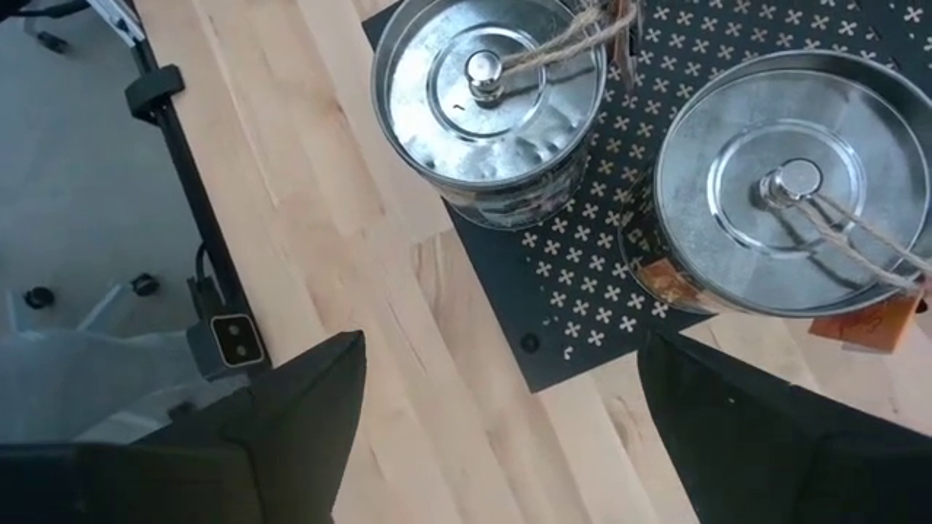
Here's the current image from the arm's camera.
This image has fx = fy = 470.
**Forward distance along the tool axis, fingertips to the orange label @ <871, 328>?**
The remaining forward travel before the fingers are even with the orange label @ <871, 328> is 25 mm.

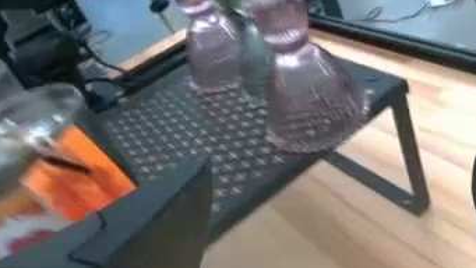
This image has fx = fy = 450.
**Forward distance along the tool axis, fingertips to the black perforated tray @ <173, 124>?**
The remaining forward travel before the fingers are even with the black perforated tray @ <173, 124> is 234 mm.

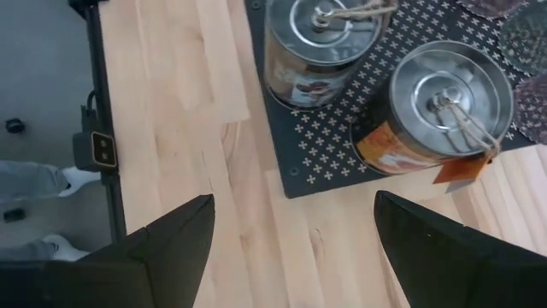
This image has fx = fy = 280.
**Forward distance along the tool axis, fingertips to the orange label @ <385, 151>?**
The remaining forward travel before the fingers are even with the orange label @ <385, 151> is 97 mm.

